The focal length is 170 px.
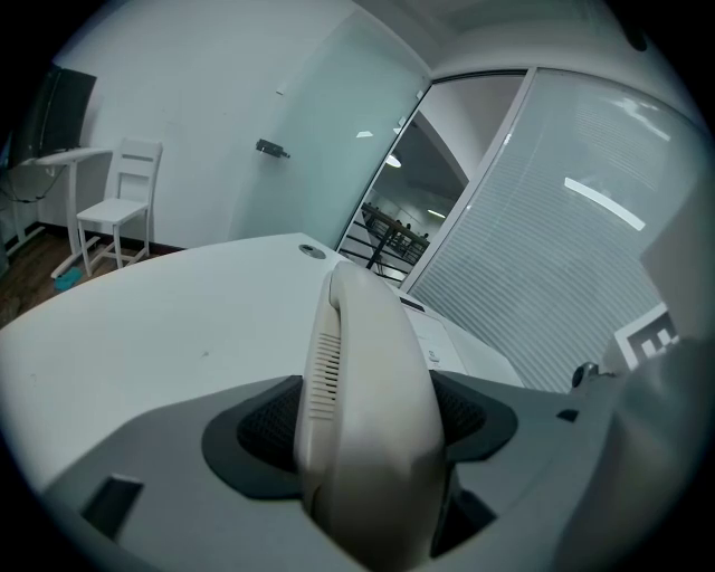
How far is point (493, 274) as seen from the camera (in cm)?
56.1

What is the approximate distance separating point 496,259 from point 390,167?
138.58 inches

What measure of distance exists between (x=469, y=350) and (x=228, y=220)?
58.95 inches

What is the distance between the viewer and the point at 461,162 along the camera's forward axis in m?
1.681

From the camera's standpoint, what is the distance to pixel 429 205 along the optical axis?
11.883 ft

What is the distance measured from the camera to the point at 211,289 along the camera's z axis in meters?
0.154

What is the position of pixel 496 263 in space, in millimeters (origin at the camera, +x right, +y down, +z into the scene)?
(538, -96, 554)

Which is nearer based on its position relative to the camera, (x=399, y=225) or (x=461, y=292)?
(x=461, y=292)

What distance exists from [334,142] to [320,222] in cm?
62.7

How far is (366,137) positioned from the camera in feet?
3.411

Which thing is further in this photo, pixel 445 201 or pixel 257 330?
pixel 445 201

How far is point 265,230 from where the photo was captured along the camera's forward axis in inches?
44.90

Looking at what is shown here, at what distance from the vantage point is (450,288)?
694mm

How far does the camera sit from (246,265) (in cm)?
21.9

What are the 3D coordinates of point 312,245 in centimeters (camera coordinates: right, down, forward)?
(-12.3, -10.8, 41.3)

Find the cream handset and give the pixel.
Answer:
[363, 359]

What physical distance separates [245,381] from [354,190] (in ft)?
4.793

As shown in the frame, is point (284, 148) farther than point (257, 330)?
Yes
